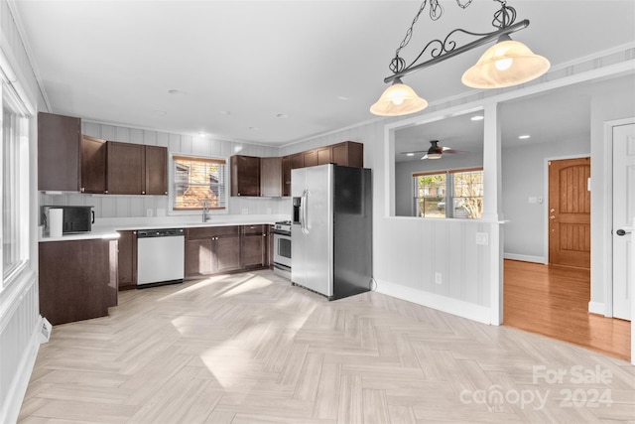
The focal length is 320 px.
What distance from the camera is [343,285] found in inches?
169

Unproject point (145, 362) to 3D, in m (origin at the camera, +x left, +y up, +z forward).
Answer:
(1.33, -1.17, 2.49)

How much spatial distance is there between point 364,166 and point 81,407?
400 cm

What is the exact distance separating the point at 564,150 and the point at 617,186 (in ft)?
10.7

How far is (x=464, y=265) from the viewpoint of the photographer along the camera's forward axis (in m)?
3.57

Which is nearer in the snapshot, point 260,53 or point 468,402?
point 468,402

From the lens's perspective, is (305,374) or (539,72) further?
(305,374)

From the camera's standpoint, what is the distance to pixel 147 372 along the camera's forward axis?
92.5 inches

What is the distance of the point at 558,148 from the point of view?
6207 millimetres

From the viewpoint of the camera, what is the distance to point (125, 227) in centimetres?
448

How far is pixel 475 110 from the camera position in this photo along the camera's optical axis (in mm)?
3555

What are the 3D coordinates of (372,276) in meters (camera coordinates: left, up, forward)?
(-0.80, -0.93, 4.66)

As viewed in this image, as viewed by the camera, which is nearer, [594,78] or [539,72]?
[539,72]

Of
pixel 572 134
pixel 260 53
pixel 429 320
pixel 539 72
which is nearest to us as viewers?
pixel 539 72

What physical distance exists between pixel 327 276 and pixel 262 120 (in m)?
2.44

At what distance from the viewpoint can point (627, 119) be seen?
128 inches

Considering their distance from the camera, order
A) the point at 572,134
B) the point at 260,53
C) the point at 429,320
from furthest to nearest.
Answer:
the point at 572,134 > the point at 429,320 > the point at 260,53

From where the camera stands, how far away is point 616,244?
134 inches

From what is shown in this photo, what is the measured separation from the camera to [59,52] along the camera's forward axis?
2666mm

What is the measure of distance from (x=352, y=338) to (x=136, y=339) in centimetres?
197

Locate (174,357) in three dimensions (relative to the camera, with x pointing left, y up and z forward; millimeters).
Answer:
(1148, -1168, 2578)

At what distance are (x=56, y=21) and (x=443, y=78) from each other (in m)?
3.19

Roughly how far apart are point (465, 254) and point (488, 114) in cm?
151
